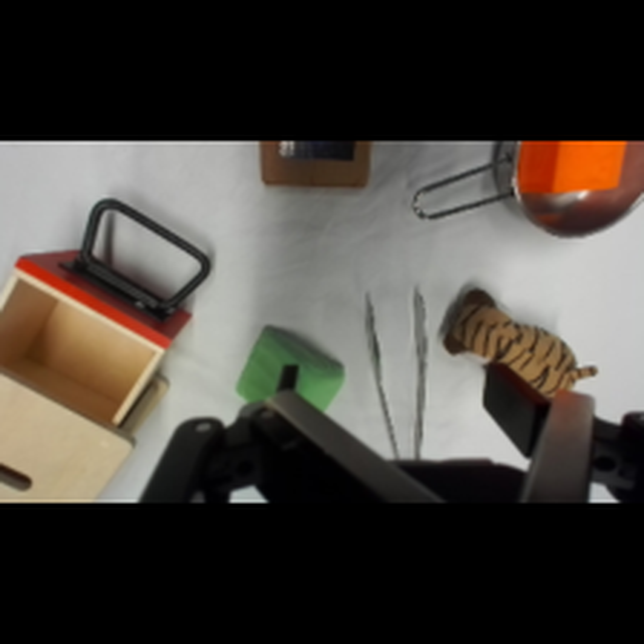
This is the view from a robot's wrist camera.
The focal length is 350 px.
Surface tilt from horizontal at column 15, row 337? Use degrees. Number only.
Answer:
88
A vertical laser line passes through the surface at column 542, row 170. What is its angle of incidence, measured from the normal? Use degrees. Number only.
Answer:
34
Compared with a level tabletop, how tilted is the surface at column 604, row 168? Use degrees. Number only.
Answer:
3
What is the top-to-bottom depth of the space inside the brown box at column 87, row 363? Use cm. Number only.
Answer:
9.0
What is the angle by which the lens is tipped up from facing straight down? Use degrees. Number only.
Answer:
19
